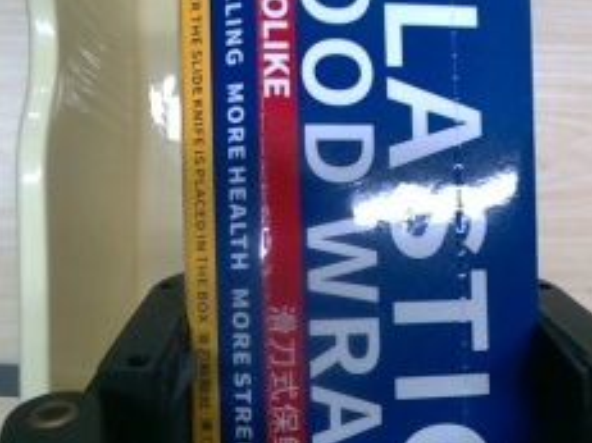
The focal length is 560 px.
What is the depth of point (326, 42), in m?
0.08
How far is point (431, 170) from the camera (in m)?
0.08
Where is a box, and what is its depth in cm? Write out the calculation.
Position in the image: (360, 188)
Edges: (188, 279), (534, 271)
Apparent size = sqrt((534 - 188)**2 + (279 - 271)**2) = 346 px
True size ~ 5.2 cm
Depth = focal length * true size / apparent size = 560 * 5.2 / 346 = 8.4 cm
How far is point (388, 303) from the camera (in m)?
0.08
